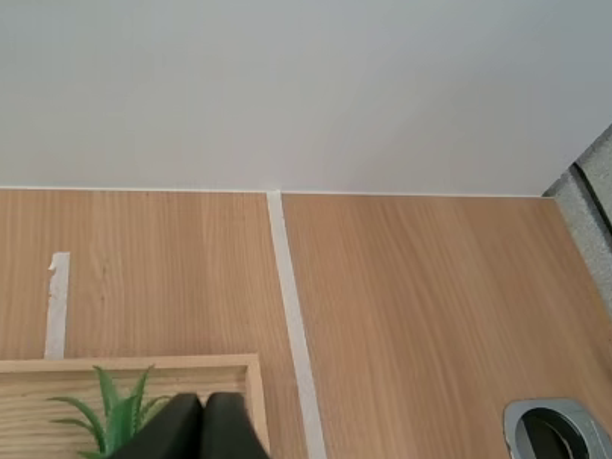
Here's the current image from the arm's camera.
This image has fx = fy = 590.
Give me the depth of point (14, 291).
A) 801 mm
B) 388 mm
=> B
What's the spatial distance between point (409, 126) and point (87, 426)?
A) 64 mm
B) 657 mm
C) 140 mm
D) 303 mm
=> D
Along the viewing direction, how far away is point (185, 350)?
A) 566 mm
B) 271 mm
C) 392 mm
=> C
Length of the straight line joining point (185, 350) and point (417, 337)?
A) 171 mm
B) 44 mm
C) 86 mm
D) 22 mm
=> A
